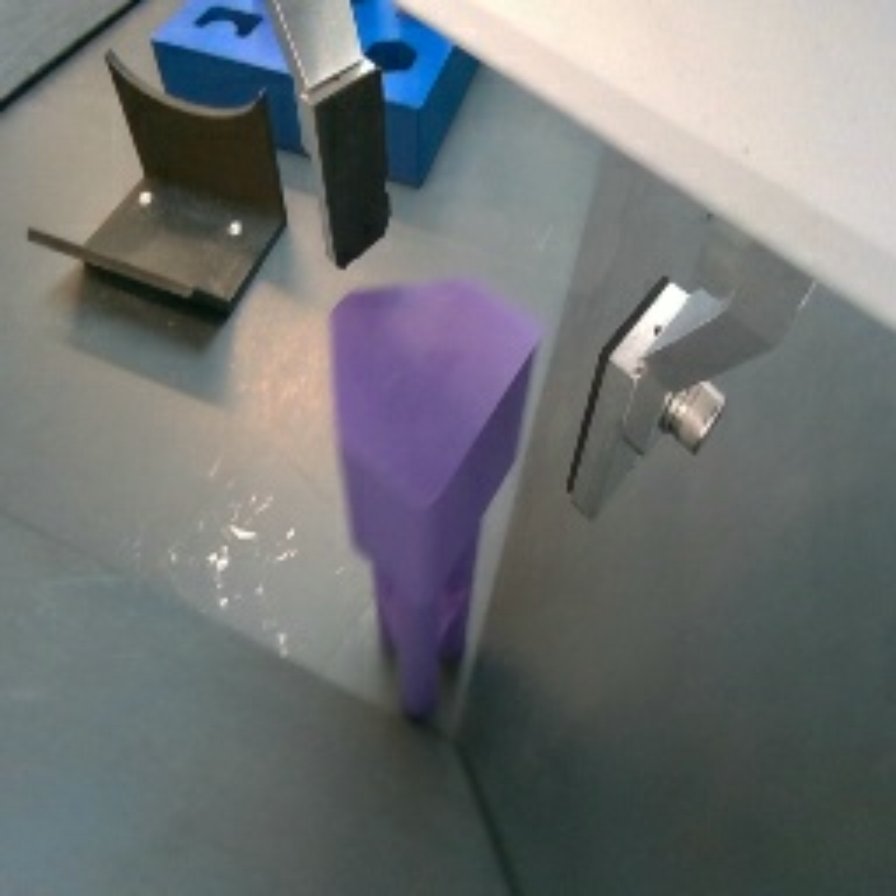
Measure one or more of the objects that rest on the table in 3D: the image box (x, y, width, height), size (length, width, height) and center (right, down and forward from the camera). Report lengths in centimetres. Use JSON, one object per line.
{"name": "purple plastic object", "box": [332, 280, 207, 438], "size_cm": [5.2, 5.1, 15.0], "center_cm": [-0.4, 3.2, 19.5]}

